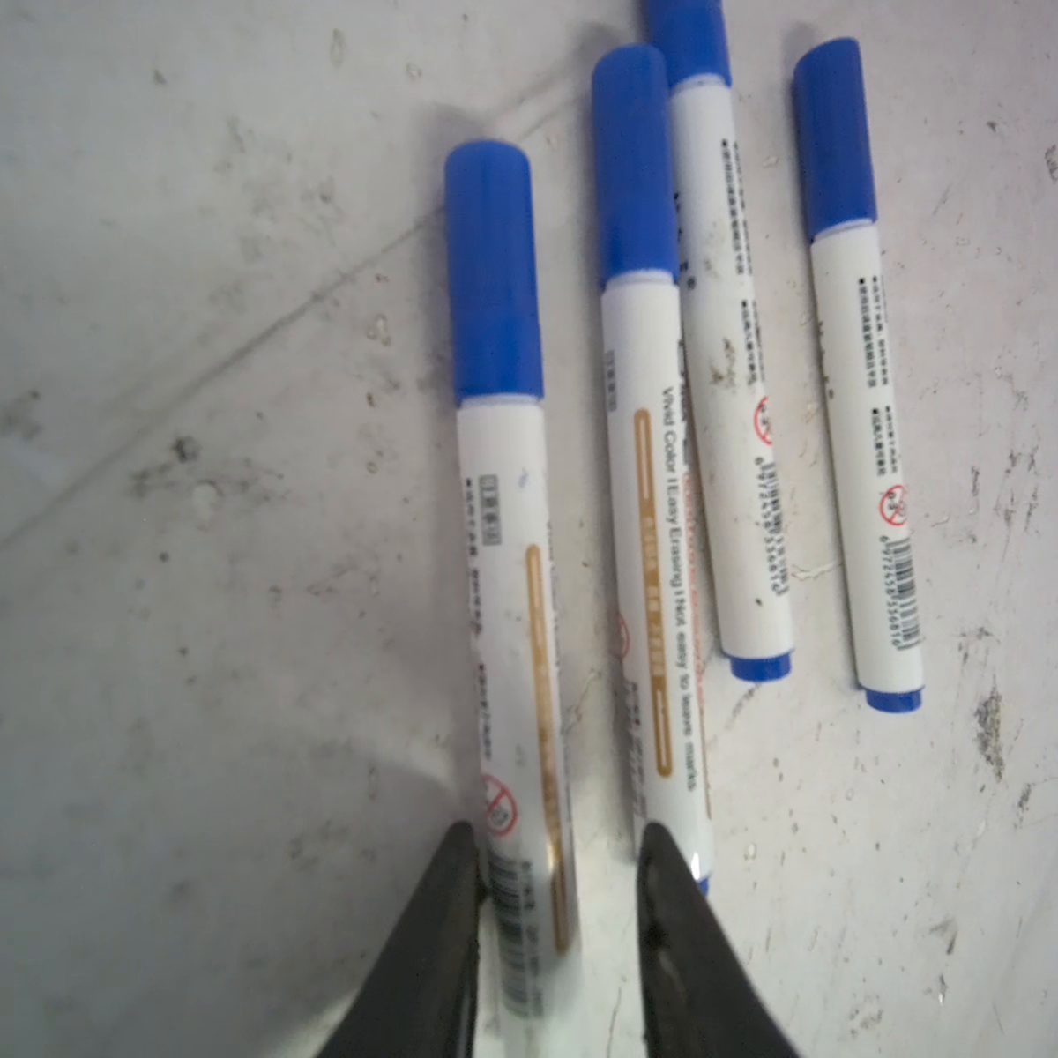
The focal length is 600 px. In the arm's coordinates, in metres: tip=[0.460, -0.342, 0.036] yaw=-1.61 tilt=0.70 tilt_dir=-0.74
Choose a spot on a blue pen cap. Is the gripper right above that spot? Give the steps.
Blue pen cap: pixel (628, 82)
Spot straight below the gripper: (556, 863)
Gap right in the picture ≈ 0.010 m
Gap up in the picture ≈ 0.118 m
Picture right, in the arm's axes = (cos(yaw), sin(yaw)) = (cos(-1.61), sin(-1.61)) = (-0.039, -0.999)
Picture up, in the arm's axes = (-sin(yaw), cos(yaw)) = (0.999, -0.039)
Move = gap right · picture right + gap up · picture up = 0.010 · (-0.039, -0.999) + 0.118 · (0.999, -0.039) = (0.117, -0.015) m
Goal = tip + move = (0.460, -0.342) + (0.117, -0.015) = (0.577, -0.357) m
Length of the move = √(0.117² + (-0.015)²) = 0.118 m
Lined up (within 0.02 m)? 0.118 ≥ 0.02, so no
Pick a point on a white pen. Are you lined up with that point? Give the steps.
White pen: pixel (839, 200)
Spot straight below the gripper: (556, 863)
Gap right in the picture ≈ 0.066 m
Gap up in the picture ≈ 0.116 m
Picture right, in the arm's axes = (cos(yaw), sin(yaw)) = (cos(-1.61), sin(-1.61)) = (-0.039, -0.999)
Picture up, in the arm's axes = (-sin(yaw), cos(yaw)) = (0.999, -0.039)
Move = gap right · picture right + gap up · picture up = 0.066 · (-0.039, -0.999) + 0.116 · (0.999, -0.039) = (0.113, -0.070) m
Goal = tip + move = (0.460, -0.342) + (0.113, -0.070) = (0.573, -0.412) m
Length of the move = √(0.113² + (-0.070)²) = 0.133 m
Lined up (within 0.02 m)? 0.133 ≥ 0.02, so no
